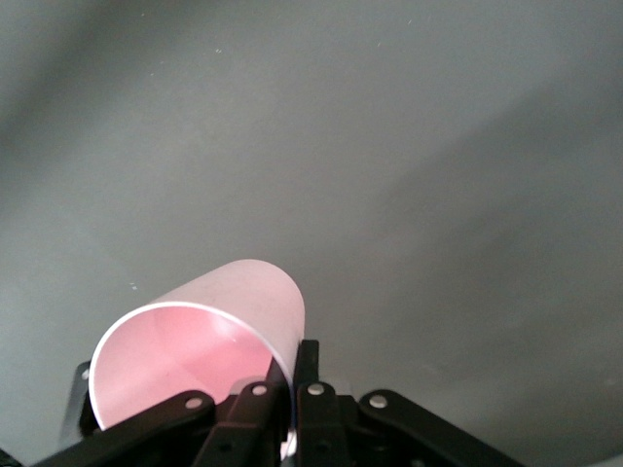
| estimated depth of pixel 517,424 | 26.2 in. |
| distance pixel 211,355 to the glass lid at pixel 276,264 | Not in view. |
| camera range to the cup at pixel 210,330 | 7.7 in. |
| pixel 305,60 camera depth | 18.9 in. |
